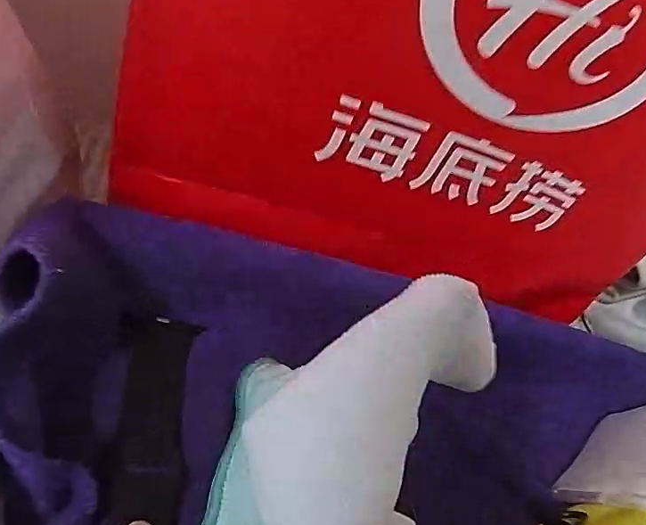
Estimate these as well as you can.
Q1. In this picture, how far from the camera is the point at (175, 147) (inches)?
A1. About 7.0 in.

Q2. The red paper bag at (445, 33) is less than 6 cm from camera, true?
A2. No.

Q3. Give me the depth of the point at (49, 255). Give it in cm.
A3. About 13.1 cm.

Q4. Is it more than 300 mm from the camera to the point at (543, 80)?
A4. No.

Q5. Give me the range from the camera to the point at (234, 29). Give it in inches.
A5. About 5.7 in.

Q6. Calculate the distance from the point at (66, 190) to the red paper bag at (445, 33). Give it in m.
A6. About 0.145 m.

